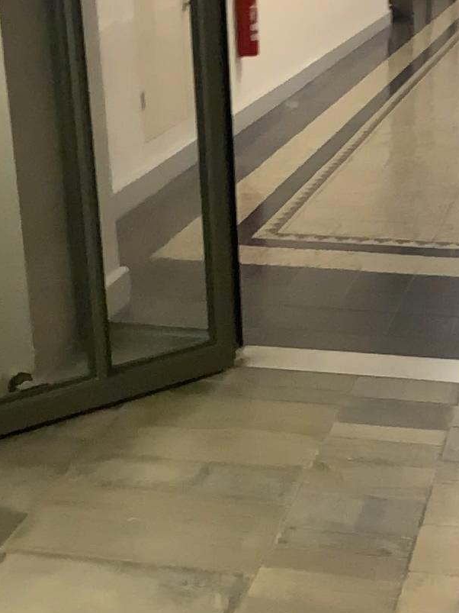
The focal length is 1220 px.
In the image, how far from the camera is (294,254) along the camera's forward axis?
442 centimetres

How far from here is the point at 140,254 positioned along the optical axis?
3543 mm

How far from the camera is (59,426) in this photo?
3.26m

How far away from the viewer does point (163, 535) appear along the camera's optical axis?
274 centimetres

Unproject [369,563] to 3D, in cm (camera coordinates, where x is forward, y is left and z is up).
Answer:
(258, -29, -54)

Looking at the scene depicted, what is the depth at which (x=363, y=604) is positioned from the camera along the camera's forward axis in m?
2.45

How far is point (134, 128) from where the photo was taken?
4.44 metres

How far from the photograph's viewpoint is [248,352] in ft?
11.9

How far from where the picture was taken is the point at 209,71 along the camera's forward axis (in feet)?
10.7

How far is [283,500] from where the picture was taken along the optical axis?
112 inches
